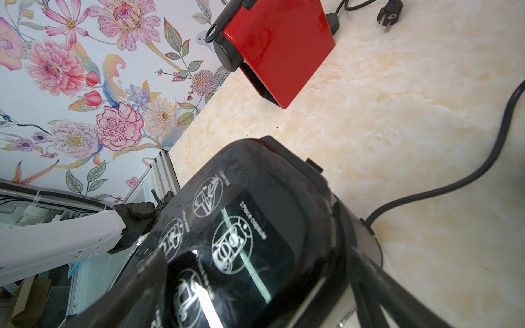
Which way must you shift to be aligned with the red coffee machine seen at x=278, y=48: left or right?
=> right
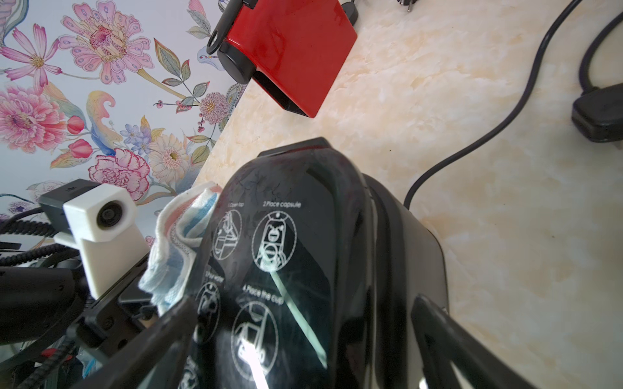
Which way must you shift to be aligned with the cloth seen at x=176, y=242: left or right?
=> left
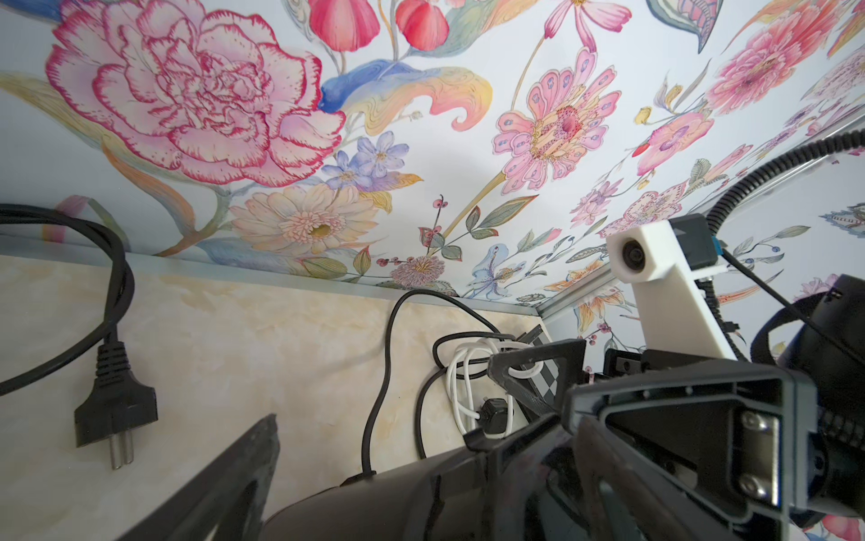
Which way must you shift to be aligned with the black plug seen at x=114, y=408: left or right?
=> left
